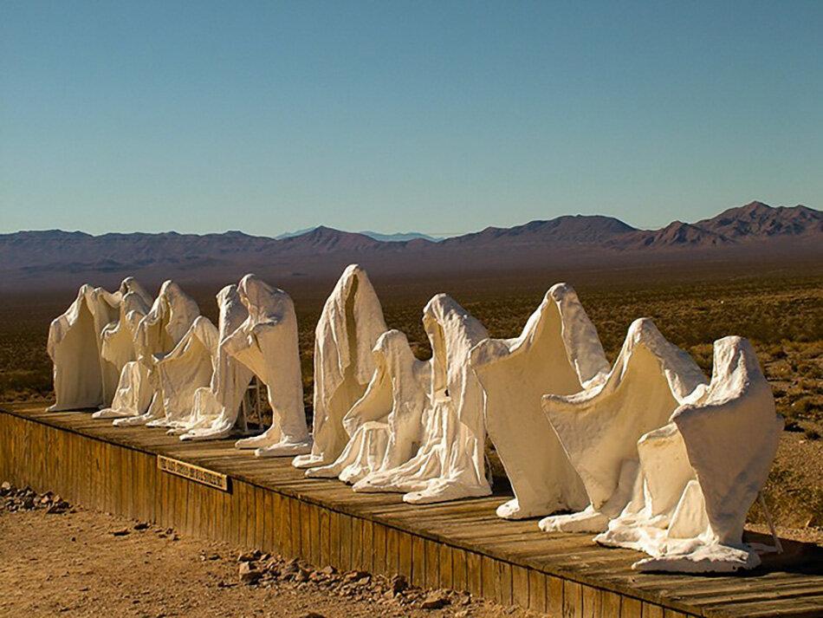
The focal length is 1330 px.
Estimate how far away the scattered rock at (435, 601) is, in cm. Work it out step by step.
Edges: (419, 604), (451, 602)
Physical size ≈ 20.8 cm
Size in the image = sqrt((451 - 419)^2 + (604 - 602)^2) = 32 px
Depth = focal length * physical size / size in the image = 1330 * 20.8 / 32 = 864.5 cm
